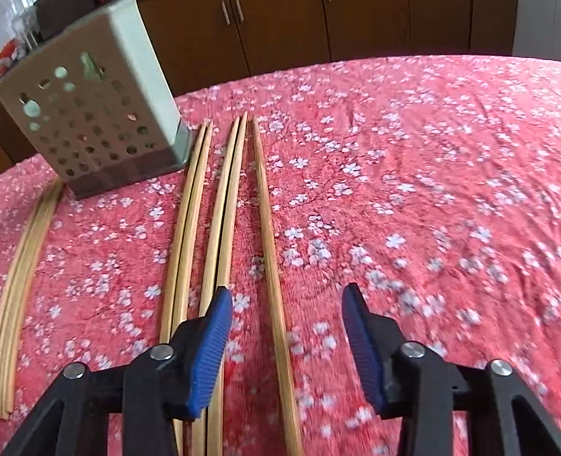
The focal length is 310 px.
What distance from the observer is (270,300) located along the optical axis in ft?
0.500

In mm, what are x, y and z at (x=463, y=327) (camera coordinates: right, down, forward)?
(90, 50, 126)

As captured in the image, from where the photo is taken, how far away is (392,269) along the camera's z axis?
15.3 cm

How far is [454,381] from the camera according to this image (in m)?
0.066

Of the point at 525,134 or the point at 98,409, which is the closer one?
the point at 98,409

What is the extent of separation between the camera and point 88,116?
0.188 metres

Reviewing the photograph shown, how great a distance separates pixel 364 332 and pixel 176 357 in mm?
57

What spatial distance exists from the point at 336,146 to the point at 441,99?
12.6 cm

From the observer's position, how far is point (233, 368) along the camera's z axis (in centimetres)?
13.8

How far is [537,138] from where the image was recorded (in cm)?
19.2

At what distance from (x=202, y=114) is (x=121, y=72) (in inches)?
5.04

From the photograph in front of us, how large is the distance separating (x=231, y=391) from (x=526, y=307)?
0.520ft

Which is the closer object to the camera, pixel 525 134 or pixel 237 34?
pixel 525 134

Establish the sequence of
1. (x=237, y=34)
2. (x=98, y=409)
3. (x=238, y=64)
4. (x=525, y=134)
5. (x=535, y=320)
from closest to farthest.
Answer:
(x=98, y=409) → (x=535, y=320) → (x=525, y=134) → (x=237, y=34) → (x=238, y=64)

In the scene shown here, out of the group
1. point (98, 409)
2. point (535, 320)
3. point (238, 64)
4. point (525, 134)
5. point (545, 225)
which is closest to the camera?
point (98, 409)

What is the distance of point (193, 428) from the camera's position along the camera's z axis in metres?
0.117

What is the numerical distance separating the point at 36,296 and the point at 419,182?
1.003 ft

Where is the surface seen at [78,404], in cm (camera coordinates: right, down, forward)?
(-5.0, 4.4, 5.4)

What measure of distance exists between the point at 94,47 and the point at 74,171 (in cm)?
12.3

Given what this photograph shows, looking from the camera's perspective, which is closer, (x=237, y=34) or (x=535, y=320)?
(x=535, y=320)

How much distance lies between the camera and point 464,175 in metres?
0.183

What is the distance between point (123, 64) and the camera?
16.2 centimetres

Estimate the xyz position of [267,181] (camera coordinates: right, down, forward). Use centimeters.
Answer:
(-0.9, -3.2, 21.2)
